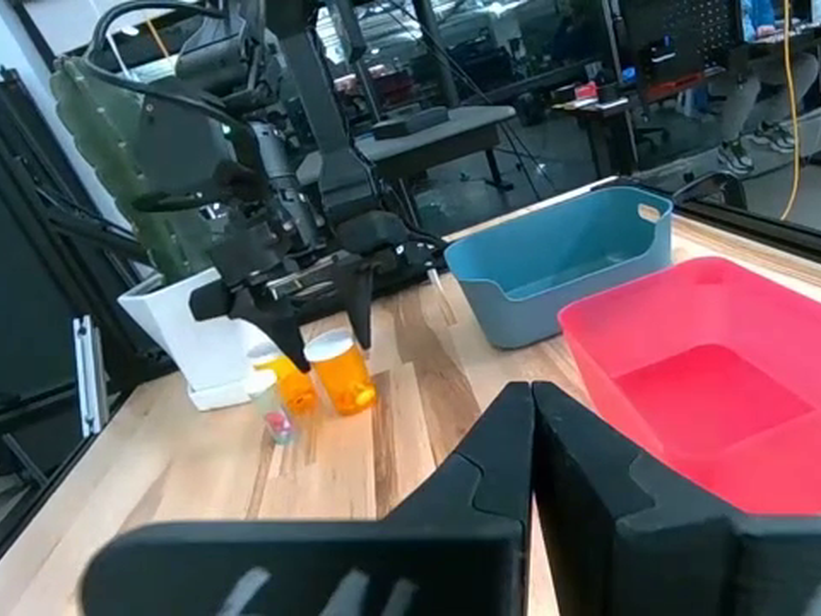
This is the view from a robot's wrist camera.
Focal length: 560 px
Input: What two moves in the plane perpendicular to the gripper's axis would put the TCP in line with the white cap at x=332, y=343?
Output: left by 14 centimeters and down by 14 centimeters
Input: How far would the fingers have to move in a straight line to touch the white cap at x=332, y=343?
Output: 40 centimeters
